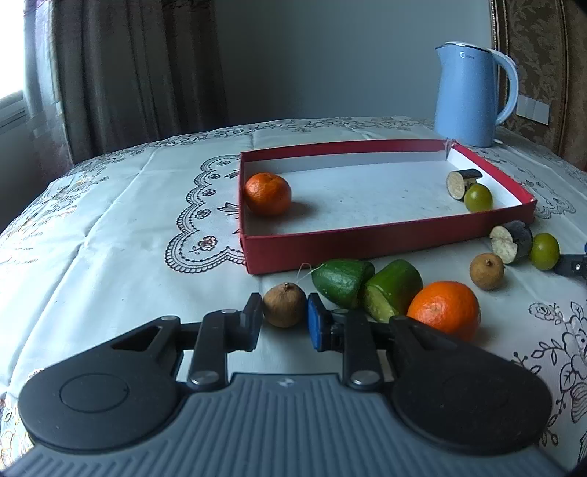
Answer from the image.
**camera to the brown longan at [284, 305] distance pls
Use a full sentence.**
The depth of the brown longan at [284, 305] is 14.4 centimeters.

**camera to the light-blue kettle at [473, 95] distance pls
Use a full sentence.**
The depth of the light-blue kettle at [473, 95] is 42.2 centimeters.

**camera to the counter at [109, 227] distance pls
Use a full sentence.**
The depth of the counter at [109, 227] is 27.1 centimeters.

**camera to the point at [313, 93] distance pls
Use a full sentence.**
The depth of the point at [313, 93] is 113.1 centimeters.

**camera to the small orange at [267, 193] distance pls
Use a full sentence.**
The depth of the small orange at [267, 193] is 24.0 centimeters.

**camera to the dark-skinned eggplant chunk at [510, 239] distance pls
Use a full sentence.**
The depth of the dark-skinned eggplant chunk at [510, 239] is 16.9 centimeters.

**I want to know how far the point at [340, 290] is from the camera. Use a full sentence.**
The point at [340, 290] lies at roughly 15.6 centimeters from the camera.

